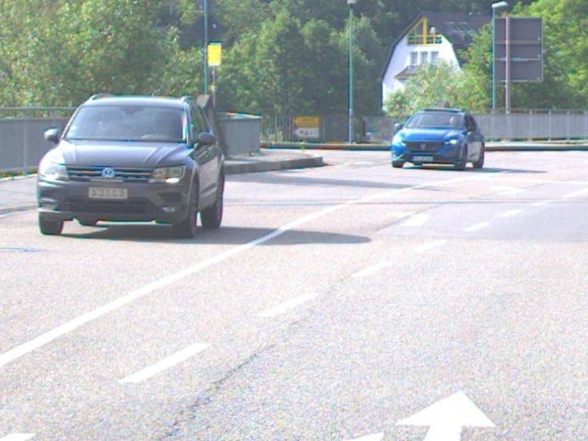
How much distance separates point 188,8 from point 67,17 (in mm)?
2687

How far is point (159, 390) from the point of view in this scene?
17640 millimetres

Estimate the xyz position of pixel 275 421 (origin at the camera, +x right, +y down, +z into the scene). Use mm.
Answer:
(-89, 1009, 15930)

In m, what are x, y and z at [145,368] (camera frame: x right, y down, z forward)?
(-0.90, 0.89, 19.16)

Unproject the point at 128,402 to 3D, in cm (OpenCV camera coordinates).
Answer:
(-88, 96, 1693)

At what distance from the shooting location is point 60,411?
53.7 ft

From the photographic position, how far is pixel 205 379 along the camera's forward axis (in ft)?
60.2

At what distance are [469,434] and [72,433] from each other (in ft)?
6.28

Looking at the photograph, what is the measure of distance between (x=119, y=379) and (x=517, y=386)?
90.8 inches

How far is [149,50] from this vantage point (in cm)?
6439

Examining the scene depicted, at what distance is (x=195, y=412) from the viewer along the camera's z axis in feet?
53.9

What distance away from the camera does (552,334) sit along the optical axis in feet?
74.1

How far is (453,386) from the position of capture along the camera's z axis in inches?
711

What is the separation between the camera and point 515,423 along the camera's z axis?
627 inches

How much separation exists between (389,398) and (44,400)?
1.93m

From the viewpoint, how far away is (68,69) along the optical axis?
211 feet
